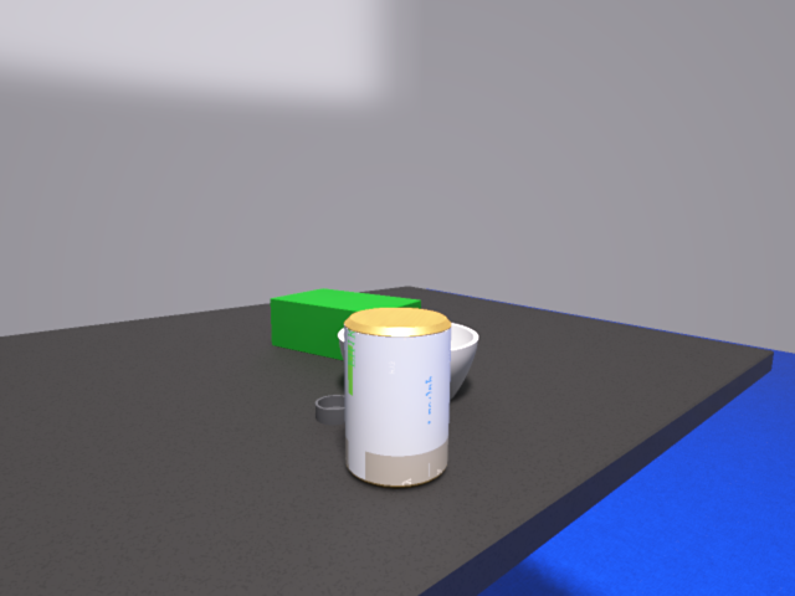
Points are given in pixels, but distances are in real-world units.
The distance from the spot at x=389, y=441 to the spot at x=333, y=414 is 11.6 cm.
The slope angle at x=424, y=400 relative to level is 90°.
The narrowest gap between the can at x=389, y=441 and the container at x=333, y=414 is 4.5 cm.
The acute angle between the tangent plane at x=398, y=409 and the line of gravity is 0°.
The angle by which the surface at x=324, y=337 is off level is 90°.
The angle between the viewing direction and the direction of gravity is 80°.
